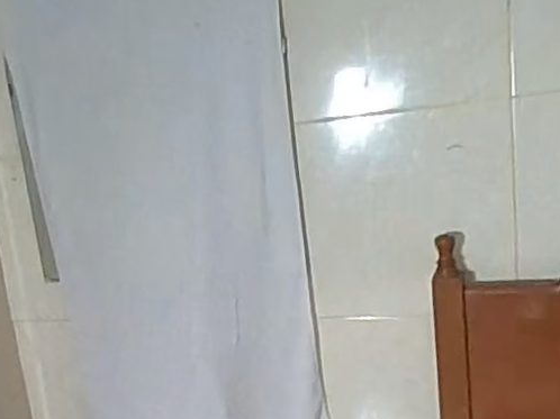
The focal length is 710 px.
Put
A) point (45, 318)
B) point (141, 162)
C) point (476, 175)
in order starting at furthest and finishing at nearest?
point (45, 318) > point (141, 162) > point (476, 175)

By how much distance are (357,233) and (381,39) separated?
0.379 metres

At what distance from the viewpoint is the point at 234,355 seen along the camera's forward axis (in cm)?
152.5

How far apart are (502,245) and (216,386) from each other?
2.172 ft

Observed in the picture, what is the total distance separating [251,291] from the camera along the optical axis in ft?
5.005

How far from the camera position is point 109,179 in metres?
1.629

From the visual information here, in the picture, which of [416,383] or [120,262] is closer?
[416,383]

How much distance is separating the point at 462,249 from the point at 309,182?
33.2 centimetres

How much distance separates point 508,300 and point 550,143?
29.4 centimetres

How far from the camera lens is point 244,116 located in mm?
1484

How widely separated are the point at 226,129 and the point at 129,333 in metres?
0.542

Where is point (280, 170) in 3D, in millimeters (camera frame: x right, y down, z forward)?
(-1, -78, 1485)

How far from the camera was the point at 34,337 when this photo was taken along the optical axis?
1.802m

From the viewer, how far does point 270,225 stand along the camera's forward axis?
150.6 cm

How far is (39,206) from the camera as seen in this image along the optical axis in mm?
1717

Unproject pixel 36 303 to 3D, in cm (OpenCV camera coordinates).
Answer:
(-63.1, 24.5, 178.1)

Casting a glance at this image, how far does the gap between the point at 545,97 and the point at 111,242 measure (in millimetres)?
970

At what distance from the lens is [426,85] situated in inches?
55.29

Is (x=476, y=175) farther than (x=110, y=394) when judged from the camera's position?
No

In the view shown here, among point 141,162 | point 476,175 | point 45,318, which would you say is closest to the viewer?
point 476,175

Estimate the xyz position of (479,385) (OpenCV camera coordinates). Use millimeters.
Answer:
(382, 342, 1370)

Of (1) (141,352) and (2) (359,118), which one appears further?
(1) (141,352)

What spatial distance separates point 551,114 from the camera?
1331 millimetres
